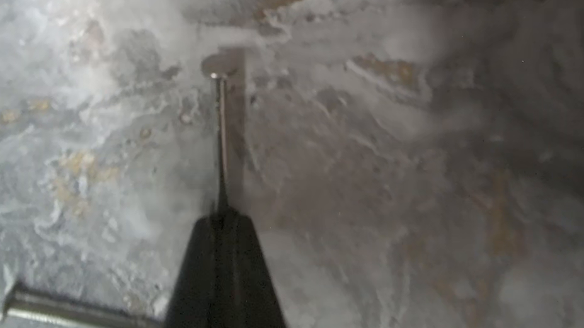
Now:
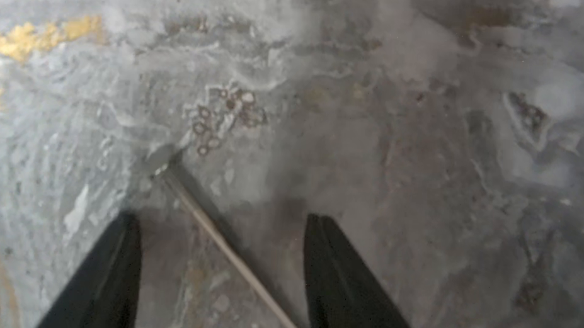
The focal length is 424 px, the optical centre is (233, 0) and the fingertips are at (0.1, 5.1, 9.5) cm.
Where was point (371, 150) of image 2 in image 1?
[231, 162]
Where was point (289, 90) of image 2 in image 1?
[119, 139]
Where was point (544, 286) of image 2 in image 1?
[521, 226]
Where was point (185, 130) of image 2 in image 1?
[52, 200]
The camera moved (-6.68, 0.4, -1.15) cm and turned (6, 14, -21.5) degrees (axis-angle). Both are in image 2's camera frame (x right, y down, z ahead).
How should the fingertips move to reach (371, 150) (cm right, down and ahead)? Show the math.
Match in image 1: (231, 162)
Lens distortion: small
Corrected for the turn = (231, 162) rotated by (-6, -14, 21.5) degrees = (50, 190)
Shift in x = 50 - 371 = -321 px
Pixels from centre = 50 - 233 = -183 px
Depth = (focal length * move right - pixels from centre * move ahead) / shift = (424 * (-6.68) - (-183) * (-1.15)) / (-321) = (-2832.32 - 210.45) / (-321) = -3042.77 / (-321) = 9.5 cm
Right of the camera: about 3.1 cm
Down from the camera: about 3.1 cm
Offset = (right, down, depth) - fingertips = (3.1, 3.1, 9.5) - (0.1, 5.1, 9.5) = (3.0, -2.0, 0.0) cm
Between the fingers? maybe
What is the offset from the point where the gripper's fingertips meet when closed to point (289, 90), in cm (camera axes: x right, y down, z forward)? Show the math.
Match in image 1: (119, 139)
Lens distortion: small
Corrected for the turn = (119, 139) rotated by (-6, -14, 21.5) degrees = (-69, 128)
Shift in x = -69 - 289 = -358 px
Pixels from centre = -69 - 233 = -302 px
Depth = (focal length * move right - pixels from centre * move ahead) / shift = (424 * (-6.68) - (-302) * (-1.15)) / (-358) = (-2832.32 - 347.3) / (-358) = -3179.62 / (-358) = 8.9 cm
Right of the camera = (x - centre x) * depth / focal length = (289 - 233) * 8.9 / 424 = 1.2 cm
Down from the camera = (y - centre y) * depth / focal length = (90 - 0) * 8.9 / 424 = 1.9 cm
Offset = (right, down, depth) - fingertips = (1.2, 1.9, 8.9) - (0.1, 5.1, 9.5) = (1.1, -3.2, -0.6) cm
Between the fingers? no
